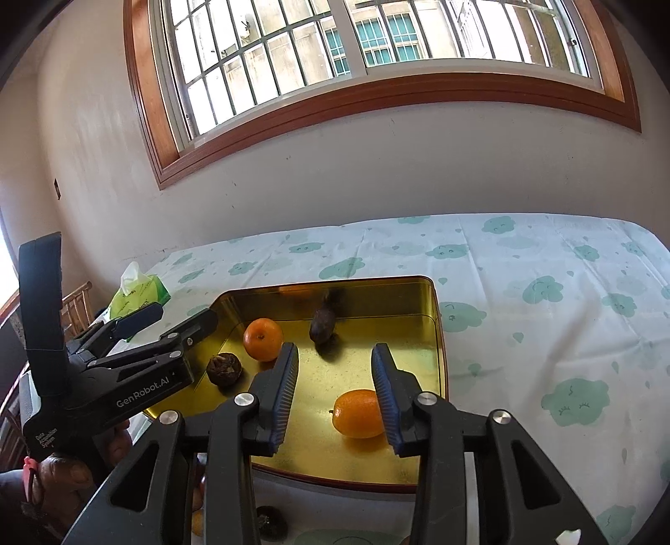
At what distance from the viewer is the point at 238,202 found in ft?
2.33

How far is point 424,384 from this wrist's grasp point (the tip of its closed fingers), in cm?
10.2

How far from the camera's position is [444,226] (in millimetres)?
405

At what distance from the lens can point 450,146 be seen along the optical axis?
455 mm

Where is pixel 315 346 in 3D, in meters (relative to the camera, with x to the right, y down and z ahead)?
(-0.018, 0.061, 0.255)

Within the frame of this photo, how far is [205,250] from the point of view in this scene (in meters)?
0.62

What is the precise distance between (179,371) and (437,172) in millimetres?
574

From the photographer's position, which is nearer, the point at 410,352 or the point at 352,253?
the point at 410,352

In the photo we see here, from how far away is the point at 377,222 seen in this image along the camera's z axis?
479 mm

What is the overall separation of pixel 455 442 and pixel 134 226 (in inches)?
55.15

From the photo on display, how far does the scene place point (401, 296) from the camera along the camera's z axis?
24.3 centimetres

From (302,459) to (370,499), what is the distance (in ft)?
0.20

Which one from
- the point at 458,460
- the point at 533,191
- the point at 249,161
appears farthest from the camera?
the point at 249,161

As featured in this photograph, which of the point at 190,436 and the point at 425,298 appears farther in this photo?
the point at 425,298

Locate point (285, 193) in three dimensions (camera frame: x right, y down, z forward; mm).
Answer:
(-129, -244, 649)

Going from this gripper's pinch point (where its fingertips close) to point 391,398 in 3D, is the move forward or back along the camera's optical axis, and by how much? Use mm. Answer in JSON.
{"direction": "back", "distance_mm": 48}

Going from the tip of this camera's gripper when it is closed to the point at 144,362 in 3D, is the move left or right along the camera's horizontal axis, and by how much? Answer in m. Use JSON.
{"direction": "left", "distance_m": 0.104}

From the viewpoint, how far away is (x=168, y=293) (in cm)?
44.1

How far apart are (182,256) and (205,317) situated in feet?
1.97

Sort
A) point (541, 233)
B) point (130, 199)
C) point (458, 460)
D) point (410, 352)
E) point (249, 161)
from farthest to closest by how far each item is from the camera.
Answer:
1. point (130, 199)
2. point (249, 161)
3. point (541, 233)
4. point (410, 352)
5. point (458, 460)

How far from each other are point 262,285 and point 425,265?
244mm

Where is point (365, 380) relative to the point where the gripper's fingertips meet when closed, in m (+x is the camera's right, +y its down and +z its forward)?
(0.026, 0.044, 0.079)

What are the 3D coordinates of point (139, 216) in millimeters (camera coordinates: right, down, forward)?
(-895, -318, 908)

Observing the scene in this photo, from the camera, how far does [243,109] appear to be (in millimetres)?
742

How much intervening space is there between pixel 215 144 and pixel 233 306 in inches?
22.52

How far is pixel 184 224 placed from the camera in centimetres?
83.8

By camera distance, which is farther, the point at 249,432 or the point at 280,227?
the point at 280,227
